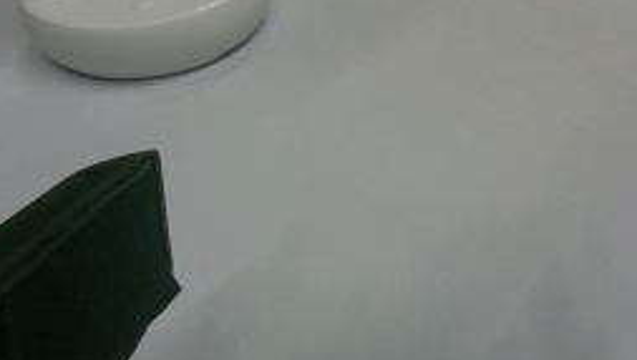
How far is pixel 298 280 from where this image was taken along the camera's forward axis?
18.2cm

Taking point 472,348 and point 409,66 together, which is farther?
point 409,66

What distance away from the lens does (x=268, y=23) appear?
0.973 ft

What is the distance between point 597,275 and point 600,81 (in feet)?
0.37

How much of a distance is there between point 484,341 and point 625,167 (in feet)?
0.33

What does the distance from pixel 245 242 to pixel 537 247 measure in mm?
101

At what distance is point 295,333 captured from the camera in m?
0.17

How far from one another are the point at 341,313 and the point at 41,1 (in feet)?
0.67

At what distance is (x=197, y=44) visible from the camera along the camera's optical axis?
25.6 centimetres

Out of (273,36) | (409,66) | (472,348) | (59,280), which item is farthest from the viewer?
(273,36)

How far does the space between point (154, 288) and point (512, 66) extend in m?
0.22

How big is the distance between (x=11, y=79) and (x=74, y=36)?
1.86 inches

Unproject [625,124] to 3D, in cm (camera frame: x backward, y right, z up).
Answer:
(-22.1, 13.3, 2.4)

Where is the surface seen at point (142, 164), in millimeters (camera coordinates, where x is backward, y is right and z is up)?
(-85, -26, 2)

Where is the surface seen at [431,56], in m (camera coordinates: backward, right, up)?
(-0.266, 0.057, 0.062)

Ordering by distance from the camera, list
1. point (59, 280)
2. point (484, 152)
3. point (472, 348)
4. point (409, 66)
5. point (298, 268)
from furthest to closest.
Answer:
point (409, 66) > point (484, 152) > point (298, 268) > point (472, 348) > point (59, 280)

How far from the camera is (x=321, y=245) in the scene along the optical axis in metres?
0.19

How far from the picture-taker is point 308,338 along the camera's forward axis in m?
0.17

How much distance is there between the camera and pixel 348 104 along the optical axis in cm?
24.4

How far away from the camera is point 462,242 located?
0.19m

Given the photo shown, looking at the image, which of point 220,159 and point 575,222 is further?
point 220,159

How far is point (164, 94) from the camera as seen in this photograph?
257mm

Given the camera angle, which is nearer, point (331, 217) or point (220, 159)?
point (331, 217)
